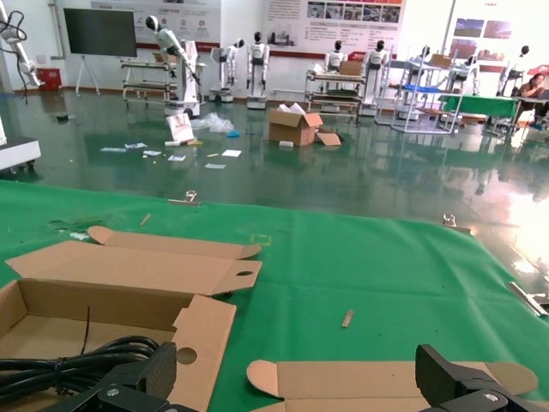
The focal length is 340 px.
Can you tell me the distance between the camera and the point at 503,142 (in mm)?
4707

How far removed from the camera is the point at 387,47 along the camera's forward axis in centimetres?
534.0

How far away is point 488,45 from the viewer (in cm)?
508.6

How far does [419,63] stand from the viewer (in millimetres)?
4487

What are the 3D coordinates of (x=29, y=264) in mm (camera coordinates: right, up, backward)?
(-329, -75, -443)

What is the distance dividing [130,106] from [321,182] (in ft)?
12.89

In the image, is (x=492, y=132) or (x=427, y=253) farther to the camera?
(x=492, y=132)

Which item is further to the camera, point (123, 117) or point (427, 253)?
point (123, 117)

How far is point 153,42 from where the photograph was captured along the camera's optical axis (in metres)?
5.61

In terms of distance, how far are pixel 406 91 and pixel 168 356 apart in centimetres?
550.1

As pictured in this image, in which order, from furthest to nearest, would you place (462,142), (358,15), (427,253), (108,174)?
1. (358,15)
2. (462,142)
3. (108,174)
4. (427,253)

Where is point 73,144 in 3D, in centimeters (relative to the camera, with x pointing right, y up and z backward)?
(-218.5, 68.5, -358.6)

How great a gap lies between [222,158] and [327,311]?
3199 mm

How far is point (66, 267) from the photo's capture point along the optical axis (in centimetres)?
45.0

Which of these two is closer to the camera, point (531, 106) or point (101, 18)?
point (531, 106)

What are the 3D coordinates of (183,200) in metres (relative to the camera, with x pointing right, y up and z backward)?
(-0.214, 0.018, -0.772)

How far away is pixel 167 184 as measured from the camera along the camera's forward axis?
2.85m

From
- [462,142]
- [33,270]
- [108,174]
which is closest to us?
[33,270]

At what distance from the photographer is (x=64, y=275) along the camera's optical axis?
42.1cm

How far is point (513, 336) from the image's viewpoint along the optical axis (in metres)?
0.44

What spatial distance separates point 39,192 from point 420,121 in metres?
5.49

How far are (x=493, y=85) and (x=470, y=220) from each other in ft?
12.46

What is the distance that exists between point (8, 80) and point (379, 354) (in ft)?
22.95
